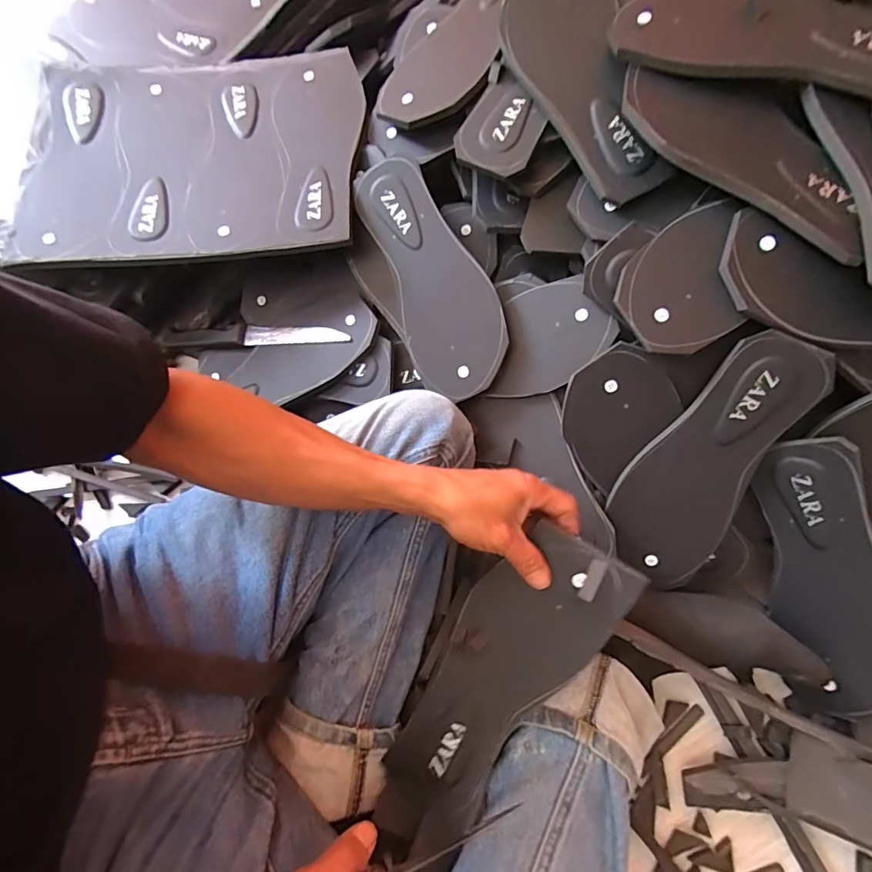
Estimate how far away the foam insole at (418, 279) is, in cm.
48.0
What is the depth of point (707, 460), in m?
0.42
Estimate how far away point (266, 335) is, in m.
0.55
